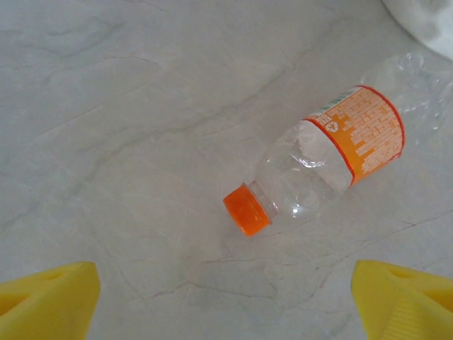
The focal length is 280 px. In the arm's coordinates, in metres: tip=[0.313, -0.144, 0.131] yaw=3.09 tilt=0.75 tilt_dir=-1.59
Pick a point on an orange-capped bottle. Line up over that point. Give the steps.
Orange-capped bottle: at (333, 159)
Going straight down, the gripper lands at: (228, 264)
Gap right in the image ≈ 0.061 m
Gap up in the image ≈ 0.058 m
Image right, in the arm's axes = (cos(yaw), sin(yaw)) = (cos(3.09), sin(3.09)) = (-0.999, 0.052)
Image up, in the arm's axes = (-sin(yaw), cos(yaw)) = (-0.052, -0.999)
Move = gap right * image right + gap up * image up = 0.061 * (-0.999, 0.052) + 0.058 * (-0.052, -0.999) = (-0.064, -0.055) m
New position = tip + move = (0.313, -0.144) + (-0.064, -0.055) = (0.249, -0.199) m
Distance to move = sqrt((-0.064)^2 + (-0.055)^2) = 0.084 m
Lined up already (within 0.02 m)? 0.084 >= 0.02, so no
